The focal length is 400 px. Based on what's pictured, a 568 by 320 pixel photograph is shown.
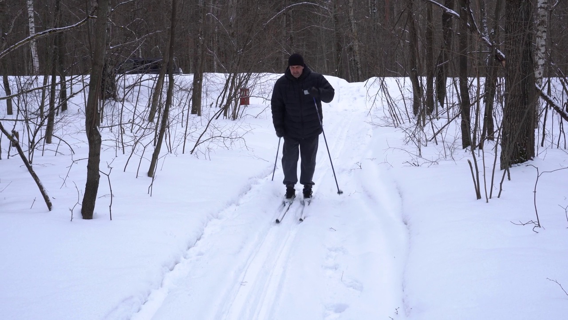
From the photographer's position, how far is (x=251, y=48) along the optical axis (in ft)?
39.1

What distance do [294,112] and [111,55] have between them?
5.25m

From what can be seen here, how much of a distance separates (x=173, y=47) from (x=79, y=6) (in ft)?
25.1

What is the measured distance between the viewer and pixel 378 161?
24.8ft

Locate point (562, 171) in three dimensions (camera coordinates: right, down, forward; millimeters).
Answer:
(3342, 136, 4859)

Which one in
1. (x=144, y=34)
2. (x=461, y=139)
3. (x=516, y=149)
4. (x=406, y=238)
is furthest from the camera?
(x=144, y=34)

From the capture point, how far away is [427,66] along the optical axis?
10.0 metres

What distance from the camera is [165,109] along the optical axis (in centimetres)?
536

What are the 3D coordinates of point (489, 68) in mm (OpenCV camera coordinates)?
(2721, -1209, 5359)

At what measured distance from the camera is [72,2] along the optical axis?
10.5m

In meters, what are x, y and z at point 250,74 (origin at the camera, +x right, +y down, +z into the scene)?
(-1.01, -2.53, 11.99)

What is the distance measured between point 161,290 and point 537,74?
19.9 feet

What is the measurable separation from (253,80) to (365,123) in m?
3.84

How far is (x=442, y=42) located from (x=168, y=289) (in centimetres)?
629

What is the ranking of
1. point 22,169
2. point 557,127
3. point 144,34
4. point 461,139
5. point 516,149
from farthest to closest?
point 144,34, point 557,127, point 461,139, point 22,169, point 516,149

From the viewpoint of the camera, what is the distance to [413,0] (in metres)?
6.82

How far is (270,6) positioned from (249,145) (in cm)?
621

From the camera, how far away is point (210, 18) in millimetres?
13266

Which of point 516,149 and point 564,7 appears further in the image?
point 564,7

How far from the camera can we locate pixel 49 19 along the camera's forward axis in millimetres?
8508

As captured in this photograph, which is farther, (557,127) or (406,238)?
(557,127)

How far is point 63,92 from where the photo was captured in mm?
10508

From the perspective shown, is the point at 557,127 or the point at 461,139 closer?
the point at 461,139
